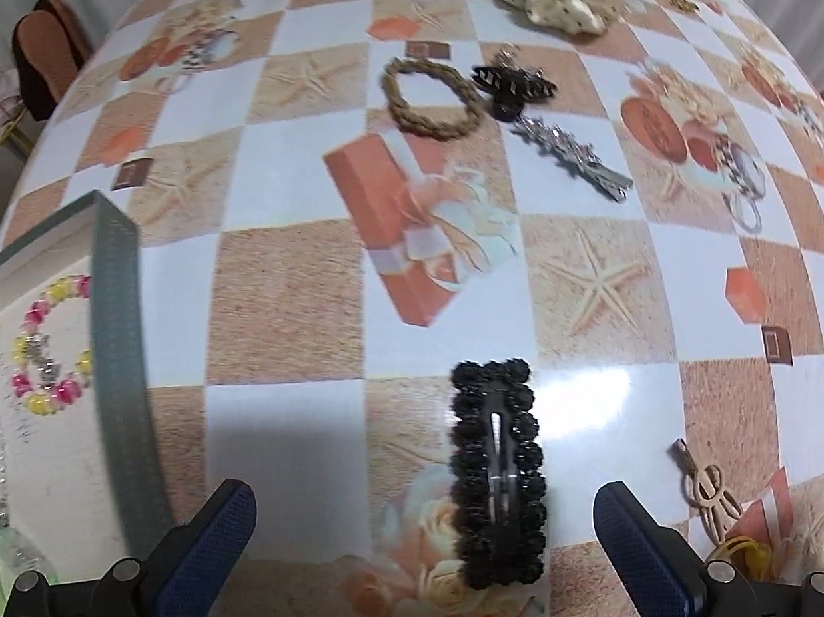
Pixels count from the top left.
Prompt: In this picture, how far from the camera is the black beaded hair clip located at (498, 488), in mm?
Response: 135 mm

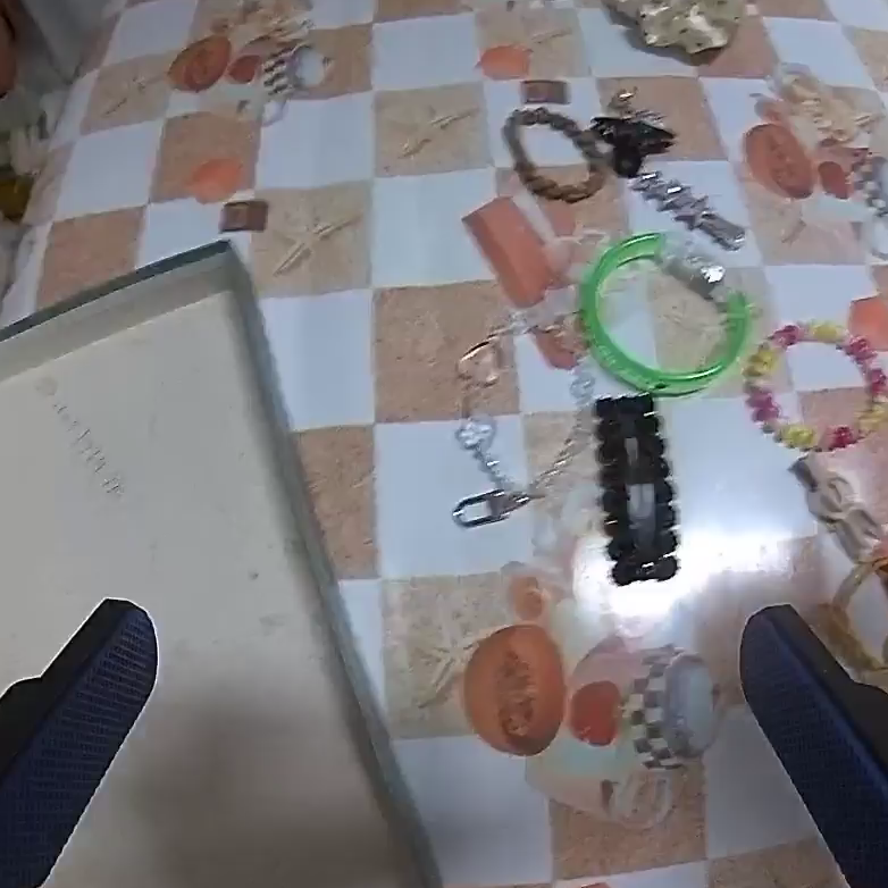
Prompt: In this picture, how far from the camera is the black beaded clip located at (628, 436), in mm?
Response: 293 mm

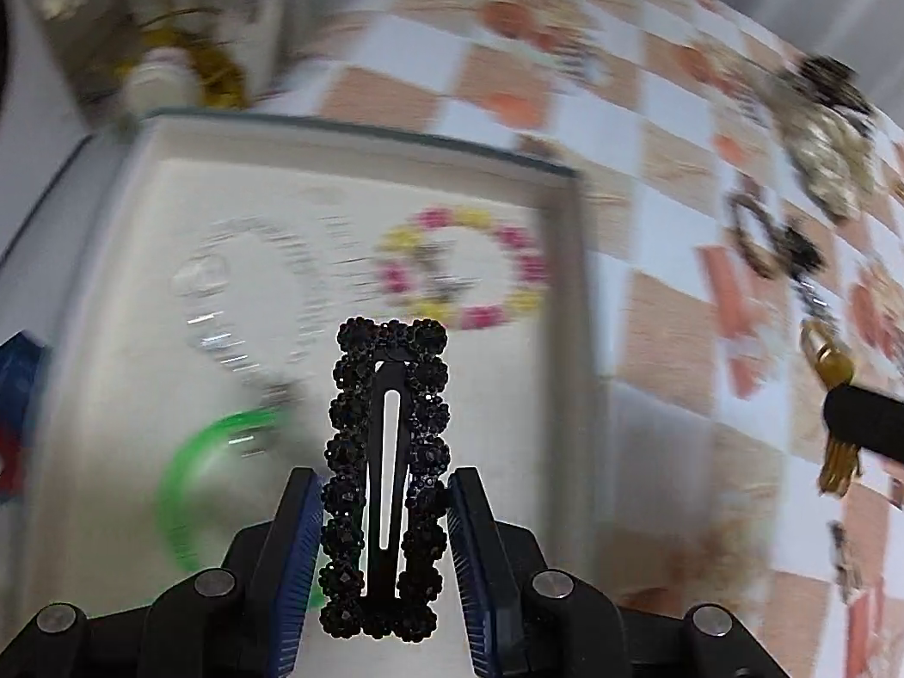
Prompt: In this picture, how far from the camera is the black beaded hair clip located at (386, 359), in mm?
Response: 133 mm

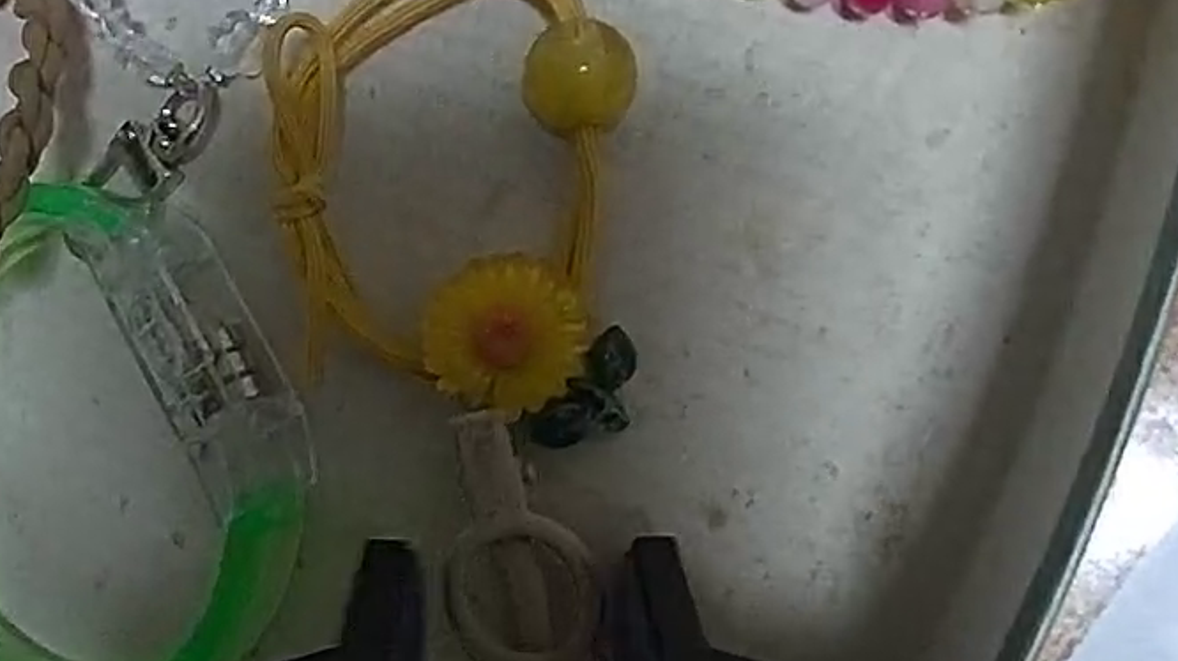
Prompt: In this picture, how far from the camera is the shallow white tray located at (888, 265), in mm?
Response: 124 mm

